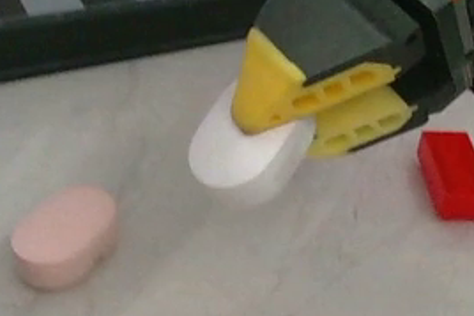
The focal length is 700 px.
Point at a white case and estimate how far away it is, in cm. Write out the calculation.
Position in the image: (246, 158)
Edge pixels: (198, 125), (293, 172)
Apparent size = sqrt((293 - 198)**2 + (172 - 125)**2) = 106 px
Actual size ~ 4.5 cm
Depth = focal length * actual size / apparent size = 700 * 4.5 / 106 = 29.7 cm
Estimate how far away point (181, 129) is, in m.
0.469
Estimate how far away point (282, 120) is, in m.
0.273
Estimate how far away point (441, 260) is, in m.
0.395
